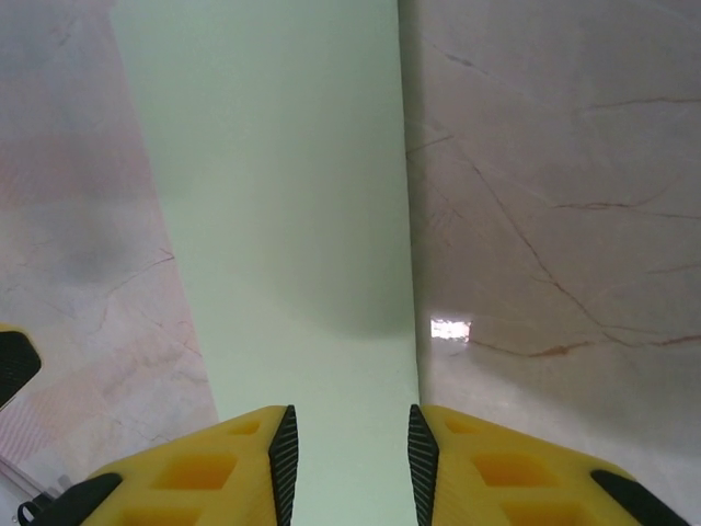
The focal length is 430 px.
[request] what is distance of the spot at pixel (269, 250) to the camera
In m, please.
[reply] approximately 0.125 m
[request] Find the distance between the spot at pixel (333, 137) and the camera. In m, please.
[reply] approximately 0.100 m
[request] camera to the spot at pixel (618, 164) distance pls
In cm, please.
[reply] approximately 7.2 cm
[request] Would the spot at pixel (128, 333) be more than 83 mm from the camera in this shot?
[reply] yes
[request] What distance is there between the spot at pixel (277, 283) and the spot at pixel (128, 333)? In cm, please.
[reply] approximately 10.9 cm
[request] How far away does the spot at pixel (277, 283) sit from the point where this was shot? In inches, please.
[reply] approximately 5.1 in
